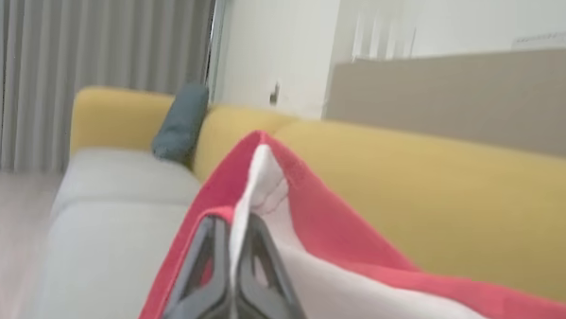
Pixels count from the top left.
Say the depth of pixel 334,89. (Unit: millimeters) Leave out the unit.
1781

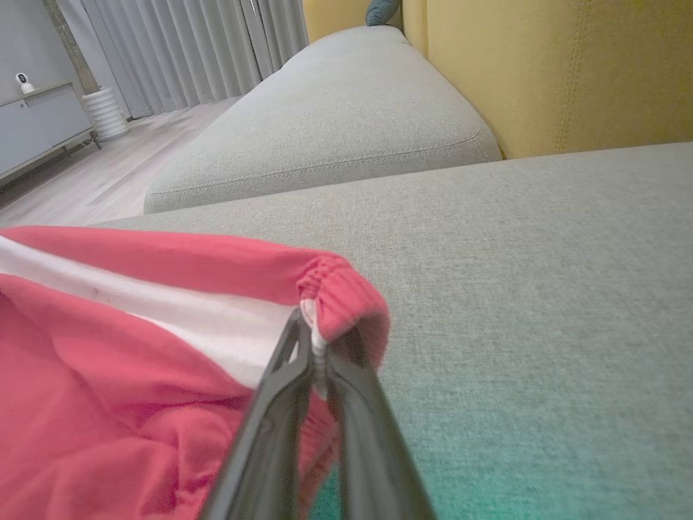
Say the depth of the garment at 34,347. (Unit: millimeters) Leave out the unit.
146

